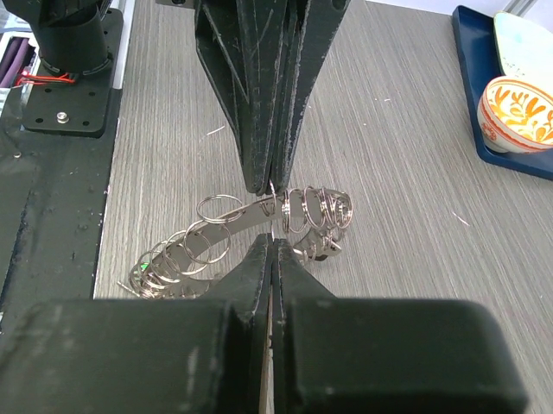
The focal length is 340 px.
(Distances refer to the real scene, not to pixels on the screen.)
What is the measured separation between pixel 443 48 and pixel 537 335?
1.478 ft

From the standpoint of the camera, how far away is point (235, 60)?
0.136 m

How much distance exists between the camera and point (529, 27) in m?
0.604

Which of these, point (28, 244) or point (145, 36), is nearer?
point (28, 244)

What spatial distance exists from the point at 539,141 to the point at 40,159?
53.2 centimetres

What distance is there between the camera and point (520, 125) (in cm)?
45.6

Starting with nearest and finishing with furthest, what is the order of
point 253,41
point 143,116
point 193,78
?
point 253,41, point 143,116, point 193,78

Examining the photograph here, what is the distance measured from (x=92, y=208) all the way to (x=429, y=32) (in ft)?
1.927

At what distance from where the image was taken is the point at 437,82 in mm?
504

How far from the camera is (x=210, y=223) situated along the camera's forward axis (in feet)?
0.532

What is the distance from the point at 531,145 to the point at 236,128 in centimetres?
40.1

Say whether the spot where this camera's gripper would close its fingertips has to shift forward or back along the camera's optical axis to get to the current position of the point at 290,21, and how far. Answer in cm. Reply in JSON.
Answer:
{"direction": "back", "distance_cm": 3.5}

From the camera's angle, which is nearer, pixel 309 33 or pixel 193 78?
pixel 309 33

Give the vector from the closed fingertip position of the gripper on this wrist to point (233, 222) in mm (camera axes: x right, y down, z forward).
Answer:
(-18, -11, 13)

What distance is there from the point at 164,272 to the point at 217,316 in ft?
0.533

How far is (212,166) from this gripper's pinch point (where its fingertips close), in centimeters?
21.1

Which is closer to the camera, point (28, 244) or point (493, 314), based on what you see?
point (28, 244)

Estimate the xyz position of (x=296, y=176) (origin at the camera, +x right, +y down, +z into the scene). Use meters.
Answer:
(0.020, -0.032, 0.359)

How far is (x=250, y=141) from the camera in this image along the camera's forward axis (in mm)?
137

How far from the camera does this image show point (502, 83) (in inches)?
17.28

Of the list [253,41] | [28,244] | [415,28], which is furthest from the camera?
[415,28]

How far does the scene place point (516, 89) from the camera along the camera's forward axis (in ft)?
1.466

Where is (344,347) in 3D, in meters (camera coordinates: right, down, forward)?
(0.006, 0.013, 0.032)

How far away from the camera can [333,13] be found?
0.116 metres

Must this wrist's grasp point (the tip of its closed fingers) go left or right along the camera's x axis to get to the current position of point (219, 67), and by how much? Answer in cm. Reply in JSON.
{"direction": "left", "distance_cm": 2.4}

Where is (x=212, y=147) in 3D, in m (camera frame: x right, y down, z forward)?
(-0.068, -0.062, 0.354)

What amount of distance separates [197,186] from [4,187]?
0.159 meters
